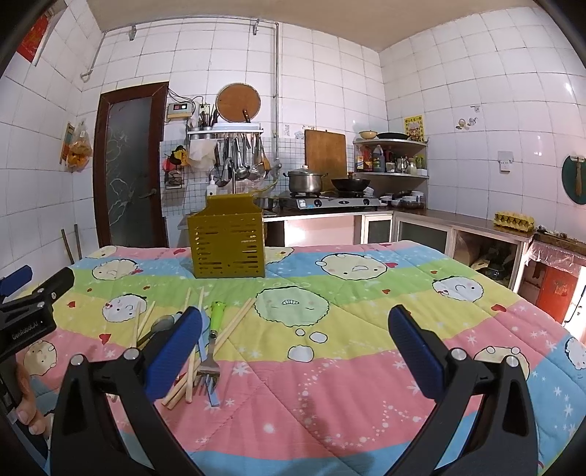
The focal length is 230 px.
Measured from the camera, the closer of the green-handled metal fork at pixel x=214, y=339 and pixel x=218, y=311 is the green-handled metal fork at pixel x=214, y=339.
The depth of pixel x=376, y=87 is 2.05 meters.
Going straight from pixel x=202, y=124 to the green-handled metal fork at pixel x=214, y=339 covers 1.68 meters.
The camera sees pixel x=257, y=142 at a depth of 1.67 meters.
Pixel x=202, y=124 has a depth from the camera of 1.45 meters.
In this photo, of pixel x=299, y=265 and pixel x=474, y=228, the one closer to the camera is pixel x=299, y=265.
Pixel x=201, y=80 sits 1.40 meters from the camera.
